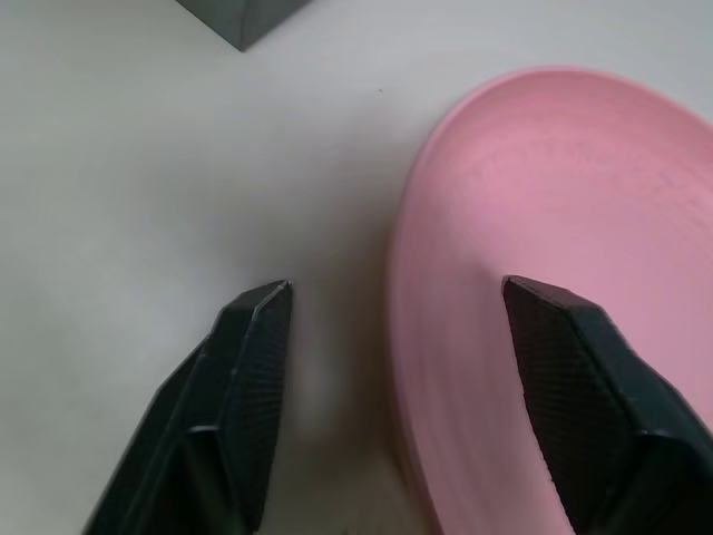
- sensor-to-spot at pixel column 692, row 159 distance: 0.164 meters
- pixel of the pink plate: column 558, row 222
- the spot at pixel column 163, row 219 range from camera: 0.103 meters
